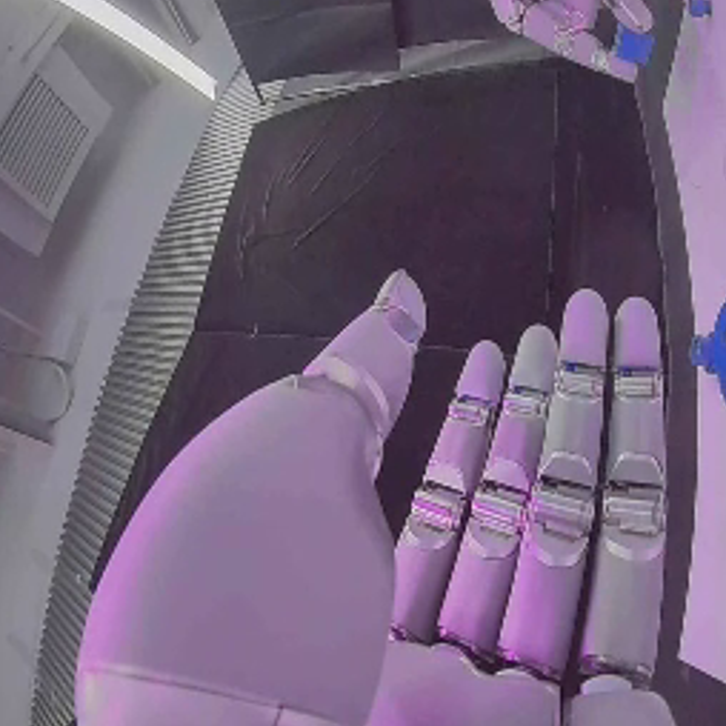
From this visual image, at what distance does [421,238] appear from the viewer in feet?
2.84

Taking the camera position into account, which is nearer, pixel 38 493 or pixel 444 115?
pixel 444 115

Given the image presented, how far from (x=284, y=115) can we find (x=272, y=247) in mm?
505

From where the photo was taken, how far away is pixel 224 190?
4.327 ft

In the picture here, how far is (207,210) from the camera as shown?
4.378 ft

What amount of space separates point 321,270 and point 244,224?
0.38m

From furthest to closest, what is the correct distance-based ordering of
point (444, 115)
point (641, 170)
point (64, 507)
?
point (64, 507)
point (444, 115)
point (641, 170)

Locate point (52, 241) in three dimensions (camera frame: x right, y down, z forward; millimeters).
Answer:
(-1421, -488, 1444)

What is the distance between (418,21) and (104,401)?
1.55 m

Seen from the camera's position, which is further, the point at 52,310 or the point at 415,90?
the point at 52,310

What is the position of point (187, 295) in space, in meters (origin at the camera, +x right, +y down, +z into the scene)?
(-0.585, -0.190, 1.223)

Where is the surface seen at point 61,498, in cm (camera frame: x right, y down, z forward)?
(-119.9, 40.2, 122.4)

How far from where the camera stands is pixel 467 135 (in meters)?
0.92

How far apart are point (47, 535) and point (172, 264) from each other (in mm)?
1032

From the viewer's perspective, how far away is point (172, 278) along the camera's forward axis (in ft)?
4.28

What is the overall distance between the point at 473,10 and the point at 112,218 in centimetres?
165.6

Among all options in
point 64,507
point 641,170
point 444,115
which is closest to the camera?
point 641,170

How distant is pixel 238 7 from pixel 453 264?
103.6cm

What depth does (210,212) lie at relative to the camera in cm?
131.8

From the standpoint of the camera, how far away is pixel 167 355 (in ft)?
3.83

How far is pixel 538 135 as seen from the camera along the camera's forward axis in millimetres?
811

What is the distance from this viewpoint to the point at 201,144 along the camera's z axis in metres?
1.57
